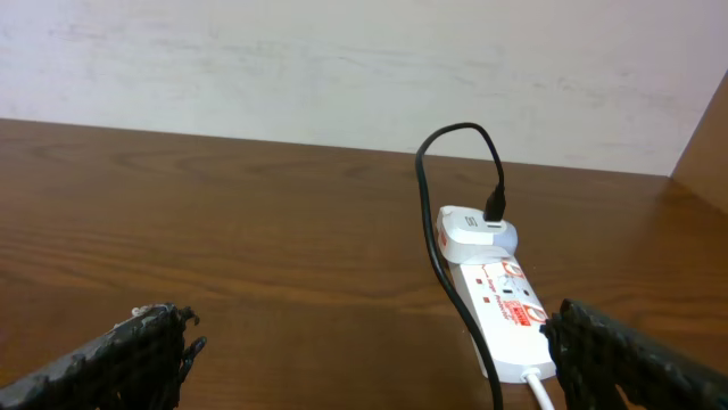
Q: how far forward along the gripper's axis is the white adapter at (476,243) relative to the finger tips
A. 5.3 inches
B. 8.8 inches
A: B. 8.8 inches
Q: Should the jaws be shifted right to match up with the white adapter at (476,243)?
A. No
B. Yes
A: B. Yes
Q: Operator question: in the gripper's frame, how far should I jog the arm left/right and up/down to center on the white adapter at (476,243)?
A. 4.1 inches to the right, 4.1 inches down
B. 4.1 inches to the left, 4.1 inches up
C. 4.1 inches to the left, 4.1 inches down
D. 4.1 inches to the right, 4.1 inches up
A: A. 4.1 inches to the right, 4.1 inches down
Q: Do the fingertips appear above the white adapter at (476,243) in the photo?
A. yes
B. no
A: B. no
